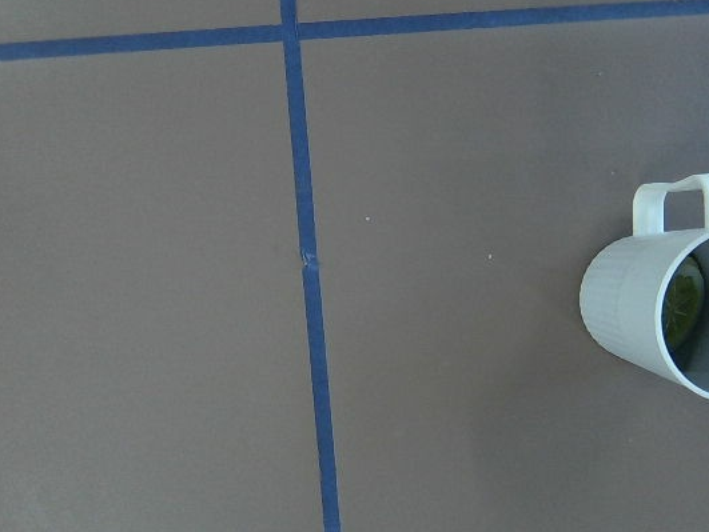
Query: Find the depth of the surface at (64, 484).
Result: 36.9 centimetres
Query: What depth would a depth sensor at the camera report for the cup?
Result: 31.2 centimetres
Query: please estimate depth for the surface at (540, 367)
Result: 38.1 centimetres
